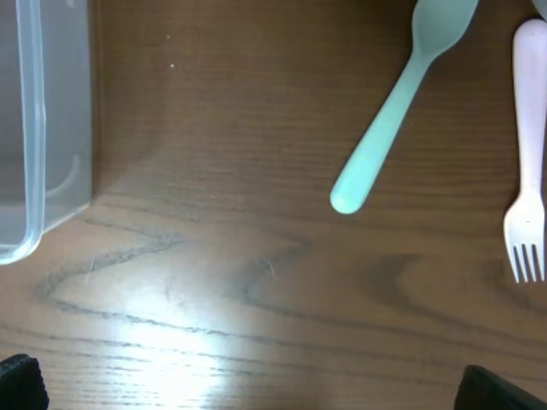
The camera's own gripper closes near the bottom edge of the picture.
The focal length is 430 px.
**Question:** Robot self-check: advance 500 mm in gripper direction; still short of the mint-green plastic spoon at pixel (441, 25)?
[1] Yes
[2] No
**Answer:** 2

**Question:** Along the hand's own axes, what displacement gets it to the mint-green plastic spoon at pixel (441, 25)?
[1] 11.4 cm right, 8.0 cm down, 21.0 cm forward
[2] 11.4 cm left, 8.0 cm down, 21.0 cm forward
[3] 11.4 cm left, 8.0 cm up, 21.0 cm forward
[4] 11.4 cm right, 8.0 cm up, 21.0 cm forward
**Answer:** 4

